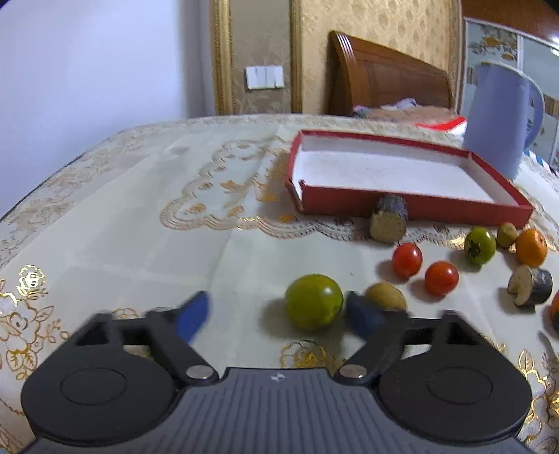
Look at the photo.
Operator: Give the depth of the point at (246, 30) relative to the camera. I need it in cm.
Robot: 76.1 centimetres.
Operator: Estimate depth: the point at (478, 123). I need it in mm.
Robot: 380 millimetres.
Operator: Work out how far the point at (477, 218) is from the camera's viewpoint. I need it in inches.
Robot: 9.1 inches.
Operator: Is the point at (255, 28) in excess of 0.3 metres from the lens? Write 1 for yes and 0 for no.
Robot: 1
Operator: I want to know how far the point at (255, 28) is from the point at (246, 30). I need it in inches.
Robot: 1.5 inches.
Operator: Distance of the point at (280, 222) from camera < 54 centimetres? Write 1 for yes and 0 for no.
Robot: 1
